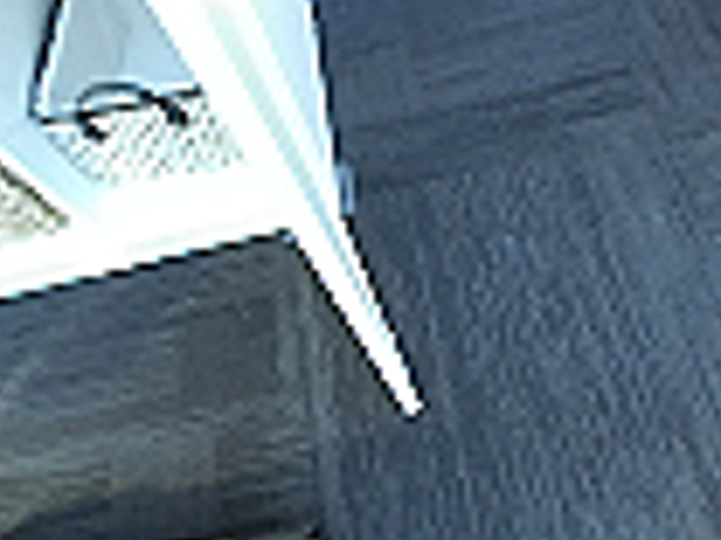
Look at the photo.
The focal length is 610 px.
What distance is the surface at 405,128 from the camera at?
109.6 centimeters
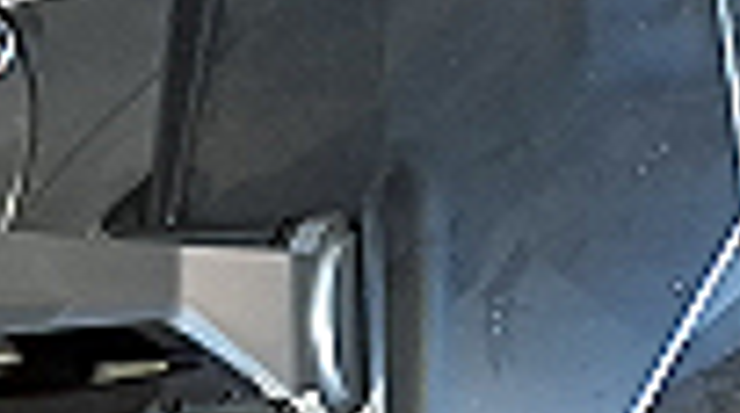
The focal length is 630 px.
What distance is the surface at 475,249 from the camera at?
39.9 centimeters
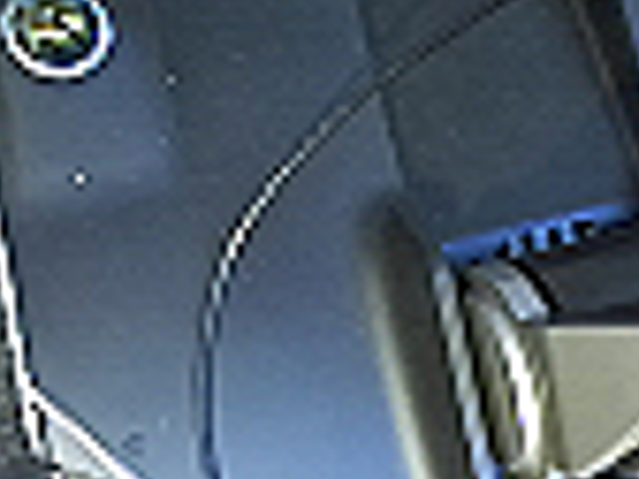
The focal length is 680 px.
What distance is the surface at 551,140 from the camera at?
45.9 centimeters
